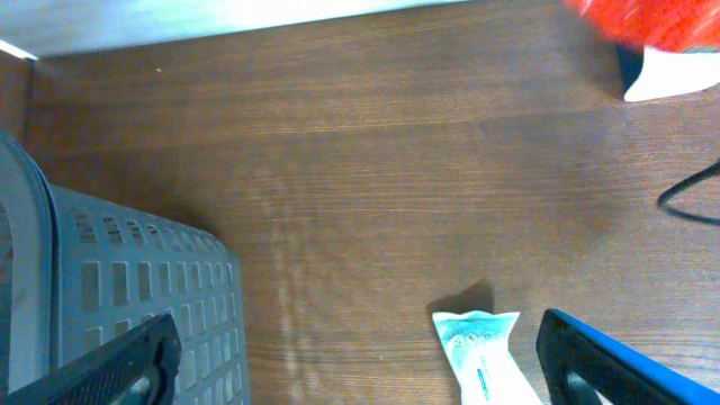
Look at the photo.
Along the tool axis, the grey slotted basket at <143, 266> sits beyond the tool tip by 14.4 cm.
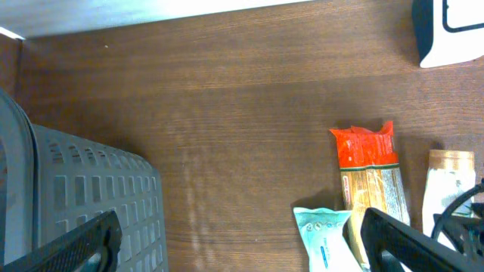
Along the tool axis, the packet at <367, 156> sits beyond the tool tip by 23.2 cm.
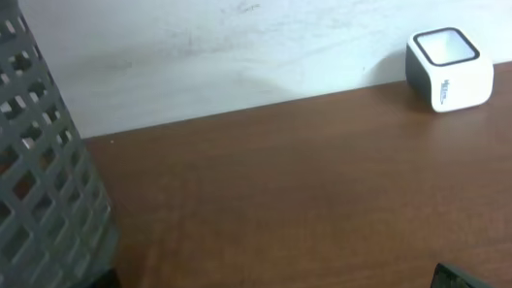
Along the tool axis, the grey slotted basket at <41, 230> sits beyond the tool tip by 13.2 cm.
